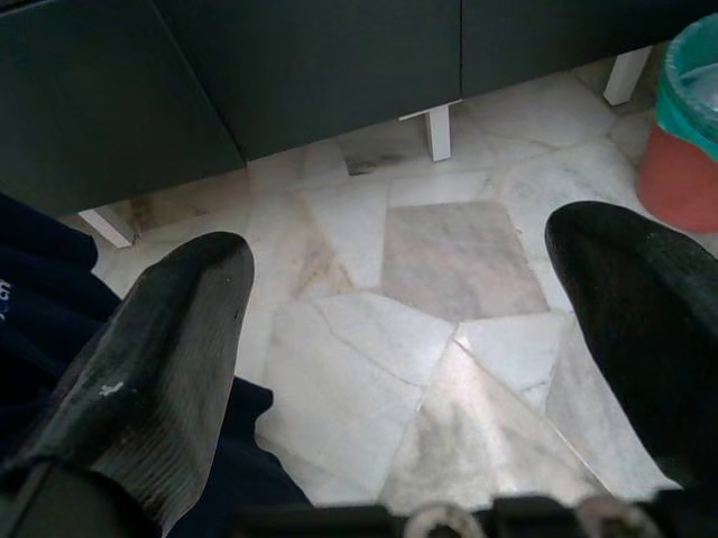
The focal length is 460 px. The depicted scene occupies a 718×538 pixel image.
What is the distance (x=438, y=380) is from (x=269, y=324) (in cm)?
32.2

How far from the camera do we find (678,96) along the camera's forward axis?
1.981 ft

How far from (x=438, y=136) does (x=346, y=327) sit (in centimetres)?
41.0

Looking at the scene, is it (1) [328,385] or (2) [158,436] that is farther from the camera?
(1) [328,385]

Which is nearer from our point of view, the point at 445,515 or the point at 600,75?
the point at 445,515

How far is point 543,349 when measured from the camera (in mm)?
717

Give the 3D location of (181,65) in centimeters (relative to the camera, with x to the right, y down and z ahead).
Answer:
(-23.8, -26.1, 59.0)

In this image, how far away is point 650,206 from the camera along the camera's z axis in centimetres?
80.5

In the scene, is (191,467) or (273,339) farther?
(273,339)

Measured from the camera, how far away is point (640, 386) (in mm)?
73

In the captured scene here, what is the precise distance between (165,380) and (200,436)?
16 mm

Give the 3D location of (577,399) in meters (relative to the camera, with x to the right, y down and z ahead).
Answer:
(0.319, 0.201, 0.672)

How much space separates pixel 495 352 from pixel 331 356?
0.274 meters

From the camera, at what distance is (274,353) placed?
0.807 metres

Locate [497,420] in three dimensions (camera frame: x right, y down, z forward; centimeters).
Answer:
(20.3, 23.5, 67.8)

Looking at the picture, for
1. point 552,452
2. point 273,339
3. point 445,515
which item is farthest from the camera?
point 273,339

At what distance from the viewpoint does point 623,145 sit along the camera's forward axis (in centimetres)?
87.4

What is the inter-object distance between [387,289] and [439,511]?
771 millimetres

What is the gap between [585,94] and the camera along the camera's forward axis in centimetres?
95.2

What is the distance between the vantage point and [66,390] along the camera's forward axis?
0.059 metres

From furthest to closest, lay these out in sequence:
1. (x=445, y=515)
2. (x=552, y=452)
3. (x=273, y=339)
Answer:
(x=273, y=339) → (x=552, y=452) → (x=445, y=515)

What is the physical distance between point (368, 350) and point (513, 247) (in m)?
0.319

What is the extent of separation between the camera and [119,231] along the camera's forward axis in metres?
0.946
